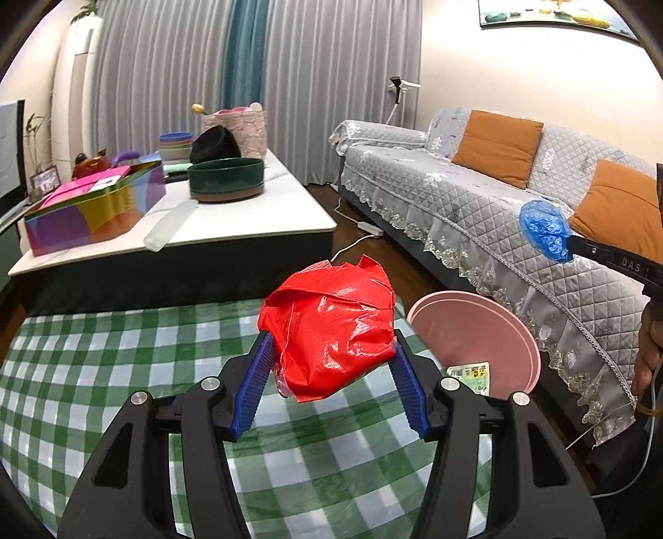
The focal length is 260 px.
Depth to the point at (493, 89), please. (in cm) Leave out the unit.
110.1
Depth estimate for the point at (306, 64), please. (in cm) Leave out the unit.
157.3
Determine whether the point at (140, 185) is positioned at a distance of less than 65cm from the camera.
yes
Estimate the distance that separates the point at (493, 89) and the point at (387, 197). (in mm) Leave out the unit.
1173
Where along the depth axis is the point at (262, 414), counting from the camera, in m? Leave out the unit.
0.202
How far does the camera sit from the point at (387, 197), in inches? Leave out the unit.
45.0
